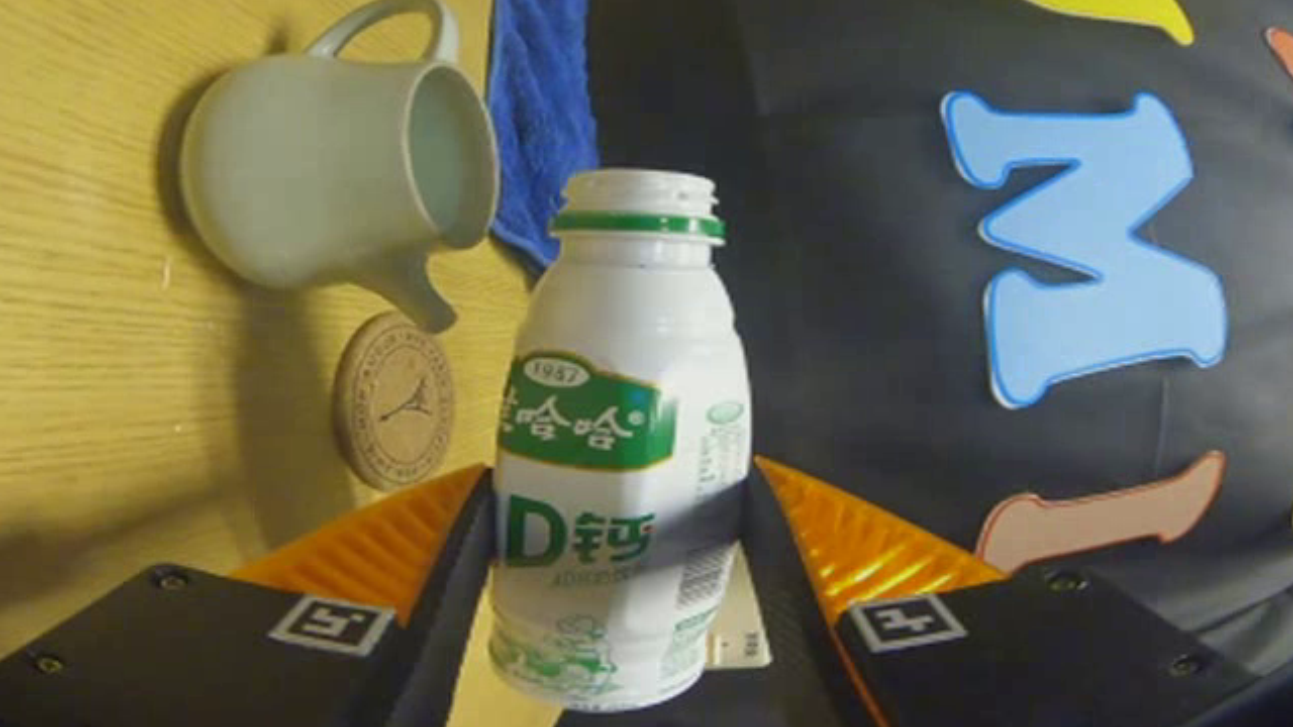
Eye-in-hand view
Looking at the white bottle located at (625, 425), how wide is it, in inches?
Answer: 2.0 inches
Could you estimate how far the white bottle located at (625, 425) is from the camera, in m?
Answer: 0.117 meters
